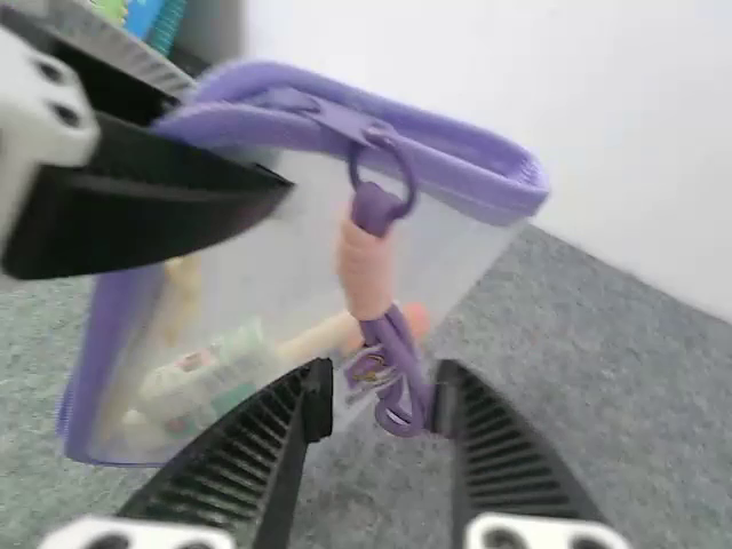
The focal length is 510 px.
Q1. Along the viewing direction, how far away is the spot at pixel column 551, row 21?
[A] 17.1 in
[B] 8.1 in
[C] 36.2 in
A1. A

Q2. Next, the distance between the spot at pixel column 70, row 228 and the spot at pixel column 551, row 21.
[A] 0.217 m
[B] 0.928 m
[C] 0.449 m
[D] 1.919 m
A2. C

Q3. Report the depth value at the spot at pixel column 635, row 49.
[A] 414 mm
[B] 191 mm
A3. A

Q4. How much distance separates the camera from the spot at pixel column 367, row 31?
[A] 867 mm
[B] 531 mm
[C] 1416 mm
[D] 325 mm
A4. B

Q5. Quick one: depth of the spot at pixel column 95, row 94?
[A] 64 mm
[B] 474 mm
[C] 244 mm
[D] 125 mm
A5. D

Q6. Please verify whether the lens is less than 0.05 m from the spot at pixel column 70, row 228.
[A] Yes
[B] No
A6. B

